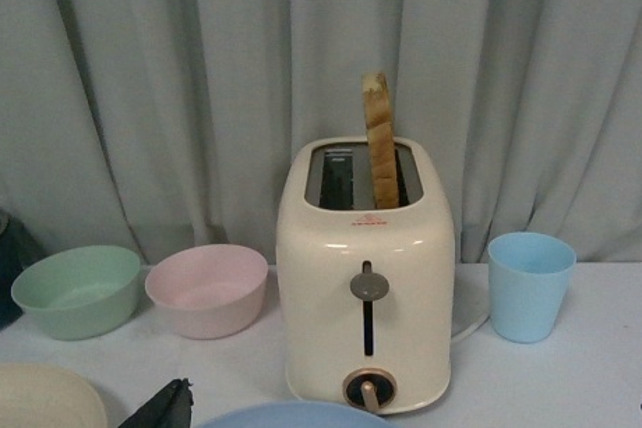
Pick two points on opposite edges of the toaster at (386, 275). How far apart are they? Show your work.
Real span ≈ 12.2 cm
Endpoints: (278, 275), (454, 275)
Apparent span = 454 − 278 = 176 px
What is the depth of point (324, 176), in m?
0.47
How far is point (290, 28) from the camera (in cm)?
47.7
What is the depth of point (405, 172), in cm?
45.3
